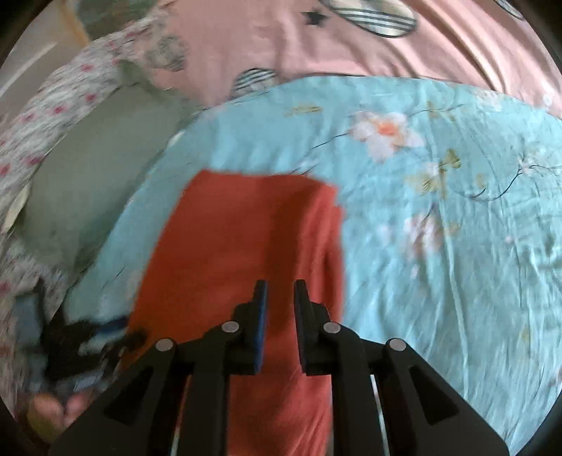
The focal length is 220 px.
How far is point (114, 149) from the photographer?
38.6 cm

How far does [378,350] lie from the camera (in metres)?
0.07

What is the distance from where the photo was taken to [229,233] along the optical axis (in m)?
0.22

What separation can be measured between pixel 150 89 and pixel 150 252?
1.657 ft

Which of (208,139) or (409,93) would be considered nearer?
(409,93)

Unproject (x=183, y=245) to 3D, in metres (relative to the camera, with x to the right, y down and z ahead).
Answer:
(-0.108, 0.017, 0.226)

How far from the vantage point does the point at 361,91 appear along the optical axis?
29.4 cm

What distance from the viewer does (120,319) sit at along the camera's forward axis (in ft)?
0.67

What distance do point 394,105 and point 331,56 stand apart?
15.8cm

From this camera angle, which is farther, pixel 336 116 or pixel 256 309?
pixel 336 116

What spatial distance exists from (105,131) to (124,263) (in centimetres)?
34.9

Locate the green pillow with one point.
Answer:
(91,182)

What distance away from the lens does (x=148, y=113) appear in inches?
17.32

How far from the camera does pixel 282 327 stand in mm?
140

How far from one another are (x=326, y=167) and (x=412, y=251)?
0.475 feet

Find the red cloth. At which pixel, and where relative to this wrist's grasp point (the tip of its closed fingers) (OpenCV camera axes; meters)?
(239, 246), offset (-0.039, -0.022, 0.074)

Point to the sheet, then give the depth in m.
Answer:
(439, 228), 0.175 m

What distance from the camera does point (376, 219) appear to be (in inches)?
8.19

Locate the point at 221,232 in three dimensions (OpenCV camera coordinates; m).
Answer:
(-0.060, 0.001, 0.220)

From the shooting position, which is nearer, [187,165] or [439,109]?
[439,109]
